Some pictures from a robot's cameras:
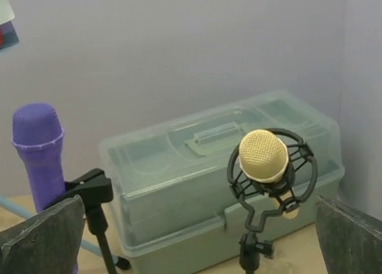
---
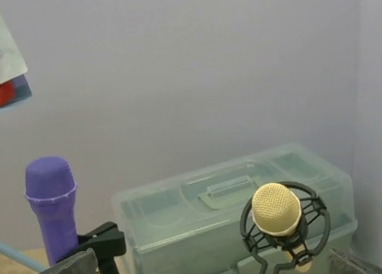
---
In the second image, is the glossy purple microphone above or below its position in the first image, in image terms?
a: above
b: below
b
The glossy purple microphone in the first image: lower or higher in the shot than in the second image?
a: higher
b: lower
a
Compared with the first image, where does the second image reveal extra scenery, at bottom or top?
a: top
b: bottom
a
